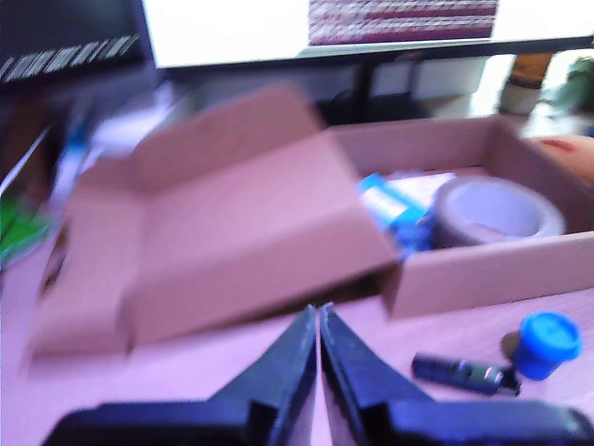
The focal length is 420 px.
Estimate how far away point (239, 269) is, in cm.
25.7
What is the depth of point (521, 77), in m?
0.617
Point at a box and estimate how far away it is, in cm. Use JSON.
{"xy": [483, 269], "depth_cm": 31.0}
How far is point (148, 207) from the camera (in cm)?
42.9
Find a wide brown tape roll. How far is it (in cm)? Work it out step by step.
Position in the image: (497, 211)
Edge pixels: (431, 214), (550, 202)
Span in the image = sqrt((550 - 431)^2 + (214 - 202)^2) = 120 px
Real span ≈ 10.8 cm
Distance = focal length * real span / span in the image = 420 * 10.8 / 120 = 37.8 cm
